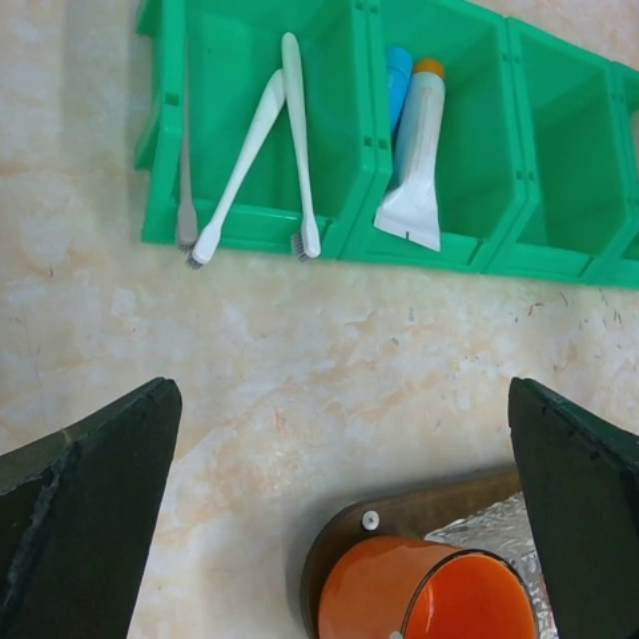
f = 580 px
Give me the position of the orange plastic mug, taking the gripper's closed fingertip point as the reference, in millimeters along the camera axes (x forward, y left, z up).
(124, -15, -118)

